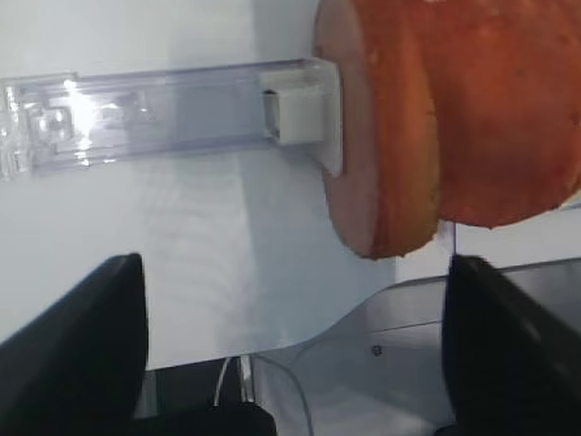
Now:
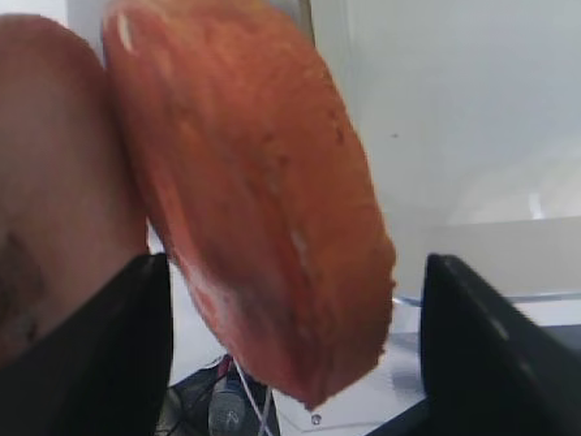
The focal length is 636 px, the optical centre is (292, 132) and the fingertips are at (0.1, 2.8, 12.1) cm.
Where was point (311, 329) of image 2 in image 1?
out of view
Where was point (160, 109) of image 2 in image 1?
[459, 30]
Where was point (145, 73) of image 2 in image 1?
[446, 10]
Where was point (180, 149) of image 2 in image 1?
[470, 50]
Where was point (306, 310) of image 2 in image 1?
out of view
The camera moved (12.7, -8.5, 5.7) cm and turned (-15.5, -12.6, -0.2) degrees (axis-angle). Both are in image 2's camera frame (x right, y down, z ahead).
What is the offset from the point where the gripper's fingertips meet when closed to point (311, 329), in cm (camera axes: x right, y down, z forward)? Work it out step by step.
Same point in image 1: out of view, so can't triangulate
Depth by eye: about 10.4 cm
Right of the camera = (x - centre x) * depth / focal length = (311 - 292) * 10.4 / 636 = 0.3 cm
Down from the camera = (y - centre y) * depth / focal length = (329 - 132) * 10.4 / 636 = 3.2 cm
From the fingertips = (right, down, depth) - fingertips = (0.3, 3.2, 10.4) - (0.1, 2.8, 12.1) = (0.2, 0.4, -1.7) cm
Between the fingers? yes
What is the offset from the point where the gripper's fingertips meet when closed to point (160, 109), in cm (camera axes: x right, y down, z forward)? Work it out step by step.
Same point in image 1: (459, 30)
Lens distortion: small
With the camera's turn undone = (459, 30) rotated by (15.5, 12.6, 0.2) degrees = (646, -179)
Disparity in x = 646 - 160 = 486 px
Pixels from centre = 646 - 292 = 354 px
Depth = (focal length * move right - pixels from centre * move ahead) / disparity = (636 * 12.7 - 354 * 5.7) / 486 = (8077.2 - 2017.8) / 486 = 6059.4 / 486 = 12.5 cm
Right of the camera = (x - centre x) * depth / focal length = (160 - 292) * 12.5 / 636 = -2.6 cm
Down from the camera = (y - centre y) * depth / focal length = (109 - 132) * 12.5 / 636 = -0.5 cm
From the fingertips = (right, down, depth) - fingertips = (-2.6, -0.5, 12.5) - (0.1, 2.8, 12.1) = (-2.7, -3.3, 0.4) cm
Between the fingers? no
